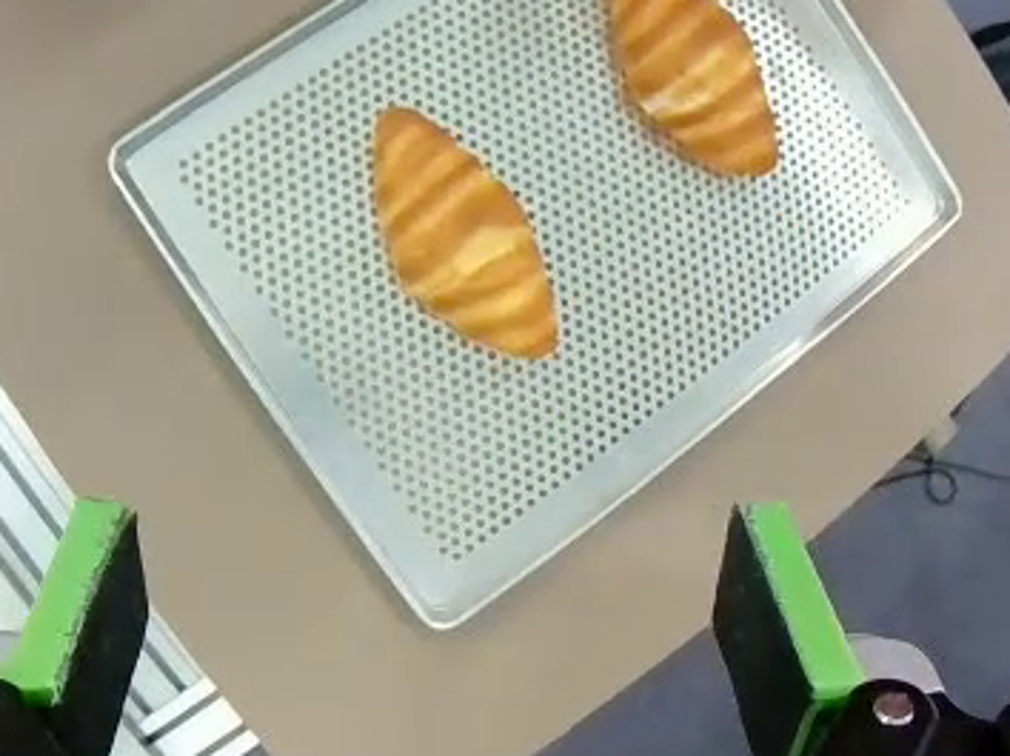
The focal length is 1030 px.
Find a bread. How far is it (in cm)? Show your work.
Location: (455, 226)
Opposite edges: (416, 111), (496, 349)
Size in pixels = √((496 − 416)² + (349 − 111)²) = 251 px
Actual size ≈ 12.6 cm
Distance = focal length × actual size / size in pixels = 1030 × 12.6 / 251 = 51.7 cm
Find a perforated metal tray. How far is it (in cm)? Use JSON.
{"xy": [469, 460], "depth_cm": 53.5}
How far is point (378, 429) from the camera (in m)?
0.529
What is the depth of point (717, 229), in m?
0.568
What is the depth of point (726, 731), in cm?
147.0
